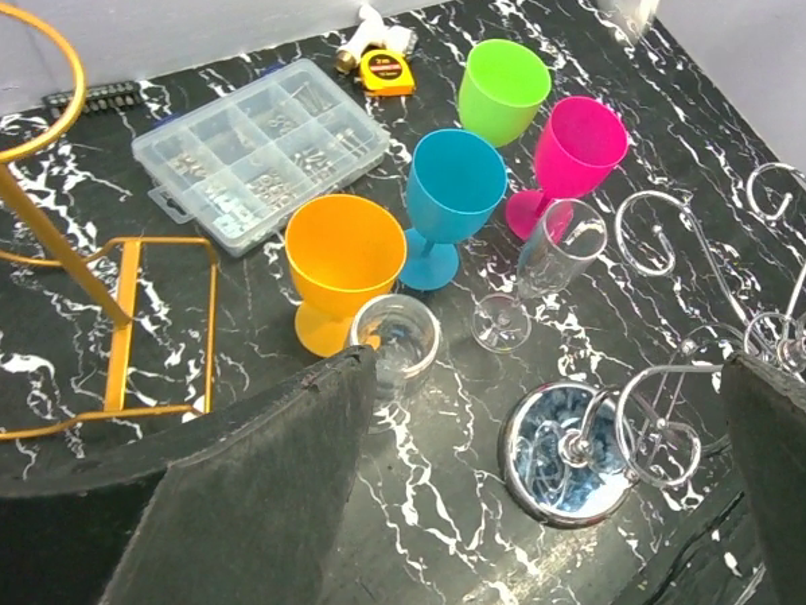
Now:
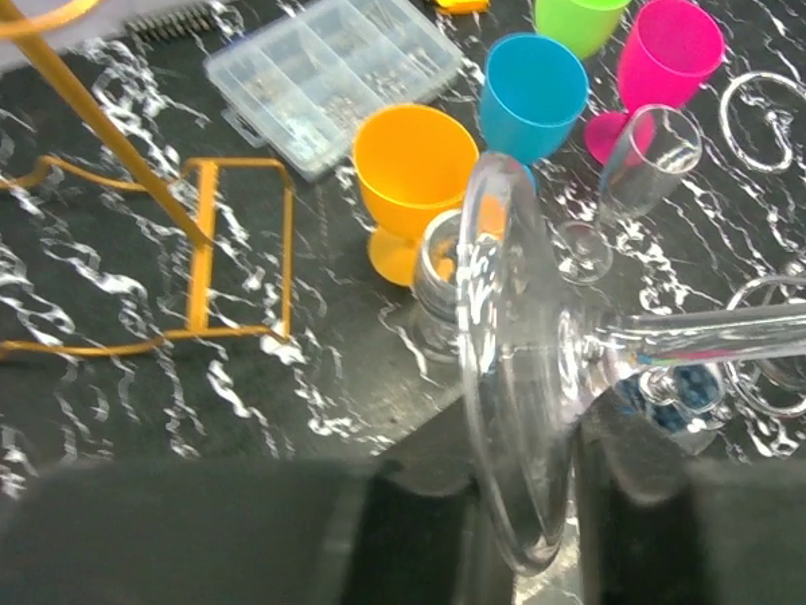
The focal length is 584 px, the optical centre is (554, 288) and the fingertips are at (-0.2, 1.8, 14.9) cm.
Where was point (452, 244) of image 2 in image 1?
[381, 324]
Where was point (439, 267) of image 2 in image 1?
[366, 342]
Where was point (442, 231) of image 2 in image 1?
[370, 312]
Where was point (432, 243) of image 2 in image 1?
[361, 323]
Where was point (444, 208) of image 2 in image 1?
[374, 292]
